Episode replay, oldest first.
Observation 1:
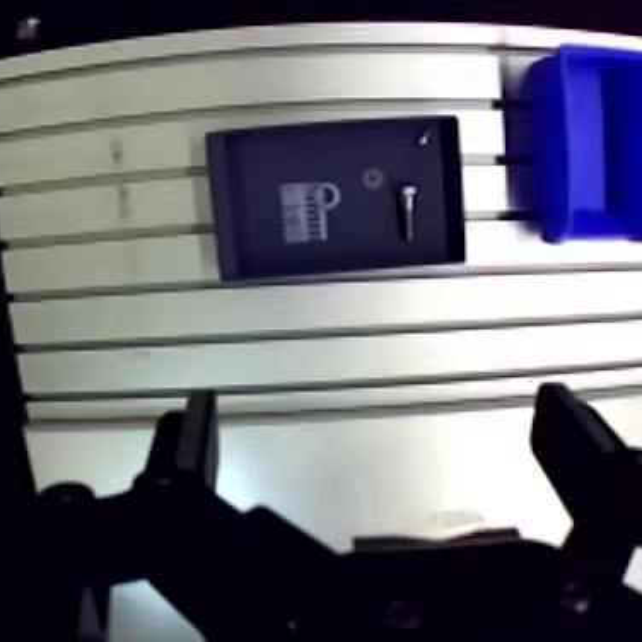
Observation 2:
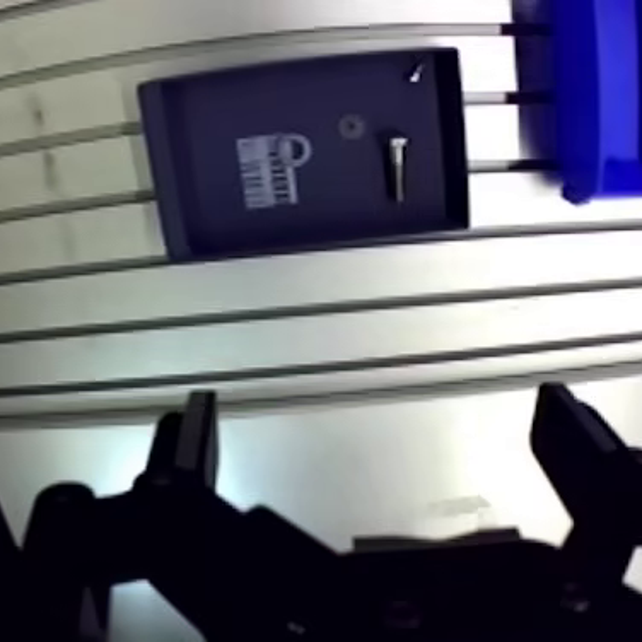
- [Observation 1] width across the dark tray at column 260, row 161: 5.0 inches
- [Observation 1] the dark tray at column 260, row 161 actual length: 8.2 inches
